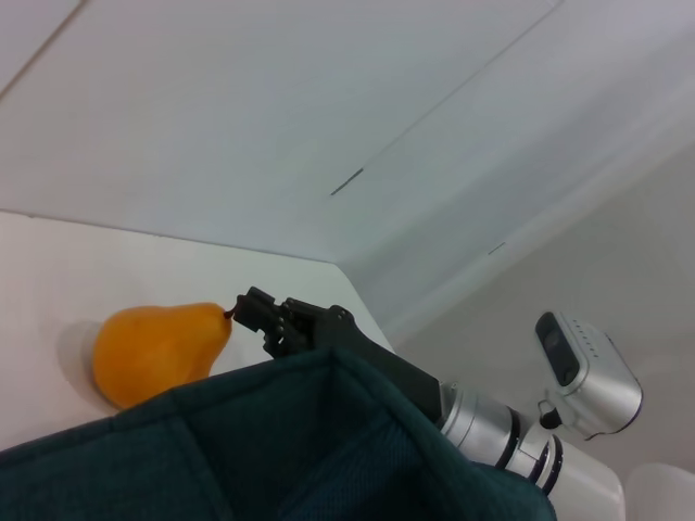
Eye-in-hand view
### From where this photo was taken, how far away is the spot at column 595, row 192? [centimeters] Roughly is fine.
136

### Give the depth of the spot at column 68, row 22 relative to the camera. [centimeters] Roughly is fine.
33

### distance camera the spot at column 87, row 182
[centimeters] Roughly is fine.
45

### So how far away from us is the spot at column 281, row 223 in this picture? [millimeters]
680

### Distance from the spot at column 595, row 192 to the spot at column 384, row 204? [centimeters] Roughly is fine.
74

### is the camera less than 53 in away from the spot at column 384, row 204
yep

